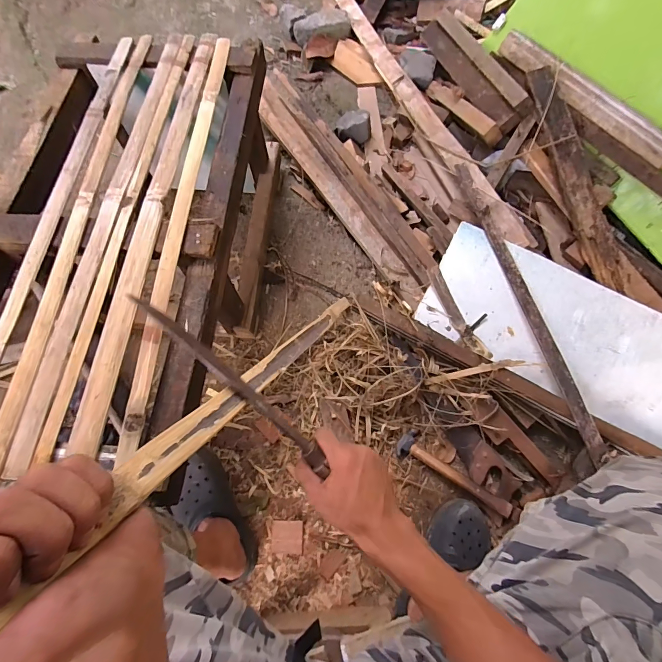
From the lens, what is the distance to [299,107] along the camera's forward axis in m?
1.111

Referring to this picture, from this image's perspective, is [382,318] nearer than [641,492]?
No

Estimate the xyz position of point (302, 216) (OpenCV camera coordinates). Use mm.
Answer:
(-79, -323, 1025)

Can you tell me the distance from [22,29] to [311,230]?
140.0 cm

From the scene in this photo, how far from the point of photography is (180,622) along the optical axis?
378mm

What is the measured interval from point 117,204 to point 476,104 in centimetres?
95.1

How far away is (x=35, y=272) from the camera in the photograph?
56.4 cm

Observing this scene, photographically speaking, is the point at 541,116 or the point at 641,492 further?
the point at 541,116

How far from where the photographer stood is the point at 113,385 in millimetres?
496

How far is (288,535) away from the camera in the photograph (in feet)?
2.496

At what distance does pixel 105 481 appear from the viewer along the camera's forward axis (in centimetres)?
20.2

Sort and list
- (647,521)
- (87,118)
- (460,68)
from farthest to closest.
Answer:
(460,68), (87,118), (647,521)

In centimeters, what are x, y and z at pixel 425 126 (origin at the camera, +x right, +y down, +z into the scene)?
(26.7, -58.0, 102.5)

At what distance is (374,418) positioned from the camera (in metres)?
0.809

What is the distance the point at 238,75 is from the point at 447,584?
88.9 cm

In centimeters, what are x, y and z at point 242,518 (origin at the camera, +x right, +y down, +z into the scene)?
(-18.8, 39.8, 77.8)

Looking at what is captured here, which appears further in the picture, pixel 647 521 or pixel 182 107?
pixel 182 107

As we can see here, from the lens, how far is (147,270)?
56.4 cm

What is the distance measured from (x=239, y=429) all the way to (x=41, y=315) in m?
0.456

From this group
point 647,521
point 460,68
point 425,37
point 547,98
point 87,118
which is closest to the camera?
point 647,521

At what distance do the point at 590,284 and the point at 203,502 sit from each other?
961mm

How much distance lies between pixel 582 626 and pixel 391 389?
20.87 inches

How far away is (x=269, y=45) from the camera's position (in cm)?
126.5
